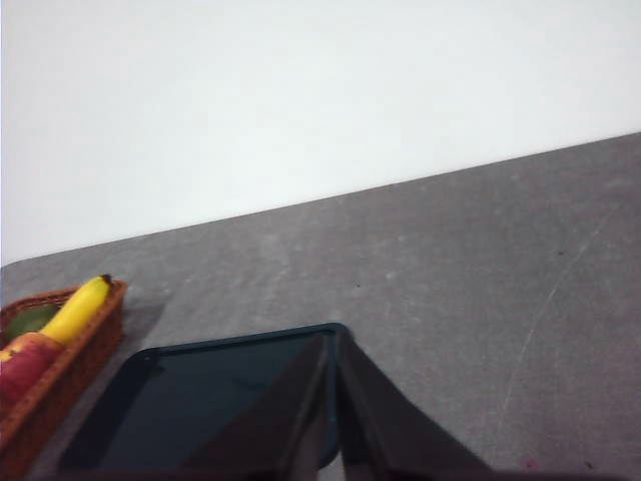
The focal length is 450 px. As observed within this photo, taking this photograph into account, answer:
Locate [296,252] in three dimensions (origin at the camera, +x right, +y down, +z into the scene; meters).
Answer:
(-0.046, 0.019, 0.651)

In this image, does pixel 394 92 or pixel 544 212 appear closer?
pixel 544 212

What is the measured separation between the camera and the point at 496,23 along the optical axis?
25.05 inches

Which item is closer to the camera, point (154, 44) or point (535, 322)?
point (535, 322)

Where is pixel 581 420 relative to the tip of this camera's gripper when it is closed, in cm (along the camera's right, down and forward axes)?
(17.7, 9.8, 19.6)

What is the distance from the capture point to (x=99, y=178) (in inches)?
32.83

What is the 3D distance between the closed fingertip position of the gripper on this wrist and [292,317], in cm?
40.3

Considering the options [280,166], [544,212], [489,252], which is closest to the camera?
[489,252]

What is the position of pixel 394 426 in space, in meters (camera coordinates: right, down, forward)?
(0.011, 0.032, 0.077)

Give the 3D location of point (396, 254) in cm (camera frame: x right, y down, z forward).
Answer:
(8.6, 1.9, 57.6)

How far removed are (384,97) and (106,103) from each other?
462mm

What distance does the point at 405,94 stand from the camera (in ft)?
2.29

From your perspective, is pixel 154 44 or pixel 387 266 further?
pixel 154 44

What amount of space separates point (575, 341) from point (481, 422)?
0.374ft

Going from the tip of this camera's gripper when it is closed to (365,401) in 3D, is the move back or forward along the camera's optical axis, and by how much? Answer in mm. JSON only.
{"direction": "back", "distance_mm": 38}

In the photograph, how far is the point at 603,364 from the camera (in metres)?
0.35

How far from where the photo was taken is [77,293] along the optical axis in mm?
548

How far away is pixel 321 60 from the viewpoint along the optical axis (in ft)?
2.25

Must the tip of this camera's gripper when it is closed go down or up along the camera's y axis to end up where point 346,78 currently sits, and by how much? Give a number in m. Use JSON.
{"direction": "up", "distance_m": 0.277}

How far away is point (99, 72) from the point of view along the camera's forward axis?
29.05 inches

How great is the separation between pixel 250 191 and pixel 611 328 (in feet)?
1.94

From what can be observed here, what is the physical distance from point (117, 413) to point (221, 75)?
0.51m

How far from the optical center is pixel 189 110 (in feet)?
2.46

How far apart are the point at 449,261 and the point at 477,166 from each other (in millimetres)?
269

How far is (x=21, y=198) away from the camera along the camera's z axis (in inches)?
34.45

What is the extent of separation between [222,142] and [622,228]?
592 millimetres

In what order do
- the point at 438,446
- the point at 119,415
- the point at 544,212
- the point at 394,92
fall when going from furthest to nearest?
the point at 394,92 > the point at 544,212 > the point at 119,415 > the point at 438,446
